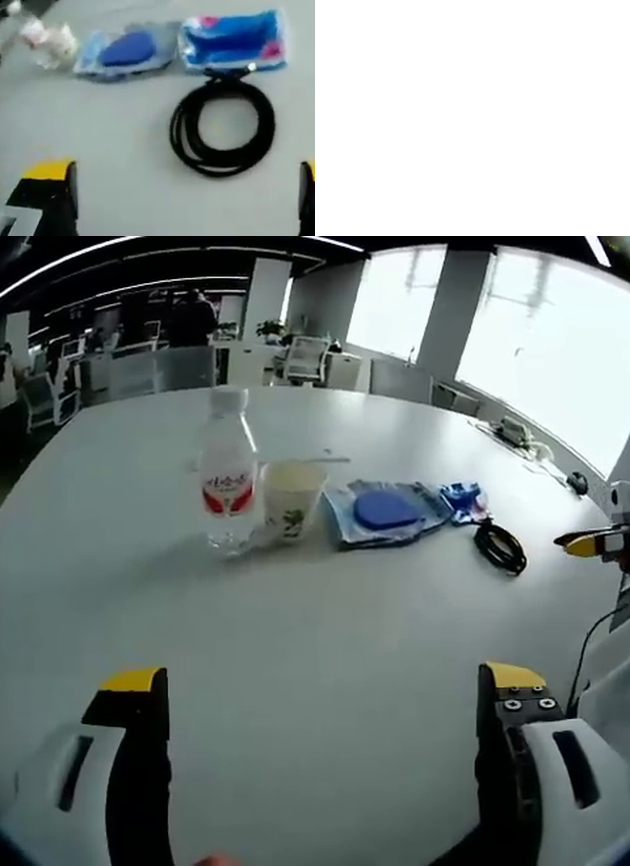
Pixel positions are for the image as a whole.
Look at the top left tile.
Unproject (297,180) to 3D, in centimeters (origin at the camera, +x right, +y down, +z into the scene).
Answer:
(11.5, 6.0, 15.9)

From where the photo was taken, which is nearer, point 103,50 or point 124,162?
point 124,162

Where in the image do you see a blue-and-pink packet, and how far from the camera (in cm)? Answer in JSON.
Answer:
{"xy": [234, 39], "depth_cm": 25.2}

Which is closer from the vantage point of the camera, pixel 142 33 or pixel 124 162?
pixel 124 162

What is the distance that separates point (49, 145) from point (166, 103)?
0.197m

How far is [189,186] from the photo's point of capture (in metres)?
0.202

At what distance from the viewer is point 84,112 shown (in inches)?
12.78

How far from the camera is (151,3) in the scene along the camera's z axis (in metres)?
0.437

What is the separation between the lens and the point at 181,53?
27.2 cm

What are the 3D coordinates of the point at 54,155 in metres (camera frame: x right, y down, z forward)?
(-0.152, 0.063, 0.302)

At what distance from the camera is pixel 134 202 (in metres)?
0.215

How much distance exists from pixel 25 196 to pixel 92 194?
0.170 m

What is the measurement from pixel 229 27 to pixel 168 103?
0.131 m

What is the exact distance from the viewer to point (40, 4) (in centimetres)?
387.8

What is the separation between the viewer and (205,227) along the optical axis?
17.5 cm

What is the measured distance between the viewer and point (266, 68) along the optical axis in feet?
0.752

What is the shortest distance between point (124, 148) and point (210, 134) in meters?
0.100

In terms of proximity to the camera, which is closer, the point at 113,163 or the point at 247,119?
the point at 247,119
